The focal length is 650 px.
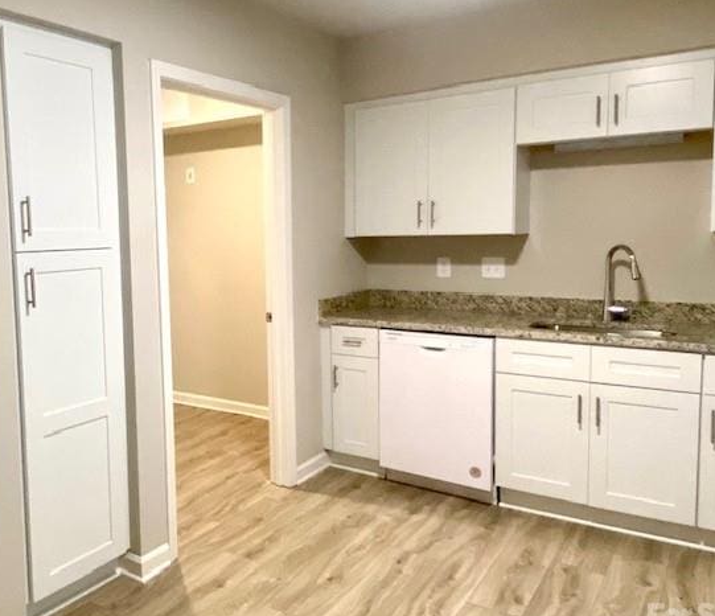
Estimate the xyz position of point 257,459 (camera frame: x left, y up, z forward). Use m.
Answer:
(0.61, -0.92, 3.99)

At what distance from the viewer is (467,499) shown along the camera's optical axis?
337 cm

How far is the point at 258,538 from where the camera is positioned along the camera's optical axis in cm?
298

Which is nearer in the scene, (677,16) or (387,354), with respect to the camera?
(677,16)

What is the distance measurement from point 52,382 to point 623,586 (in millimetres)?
2262

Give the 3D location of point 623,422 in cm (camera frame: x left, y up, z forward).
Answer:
(-117, -50, 287)

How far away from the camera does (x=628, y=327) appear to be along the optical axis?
319cm

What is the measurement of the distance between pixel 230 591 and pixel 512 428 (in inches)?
58.4

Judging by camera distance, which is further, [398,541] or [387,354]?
[387,354]

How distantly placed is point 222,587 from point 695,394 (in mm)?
2079

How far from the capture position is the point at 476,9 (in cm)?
332

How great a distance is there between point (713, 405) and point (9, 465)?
2.65 metres

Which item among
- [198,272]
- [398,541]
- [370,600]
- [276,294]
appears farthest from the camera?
[198,272]

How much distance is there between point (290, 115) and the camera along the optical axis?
3.40 meters

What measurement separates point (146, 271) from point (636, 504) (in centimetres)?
232

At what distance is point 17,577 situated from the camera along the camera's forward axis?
217cm

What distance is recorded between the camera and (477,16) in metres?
3.37

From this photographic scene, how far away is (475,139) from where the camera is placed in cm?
342

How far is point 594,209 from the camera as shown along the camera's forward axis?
3.42m

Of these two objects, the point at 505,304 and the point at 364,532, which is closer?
the point at 364,532

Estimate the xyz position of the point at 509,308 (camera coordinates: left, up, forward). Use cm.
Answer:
(-86, 0, 369)

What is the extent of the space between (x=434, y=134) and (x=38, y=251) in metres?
2.13

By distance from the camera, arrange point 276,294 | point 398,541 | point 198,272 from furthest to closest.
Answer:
point 198,272 > point 276,294 > point 398,541
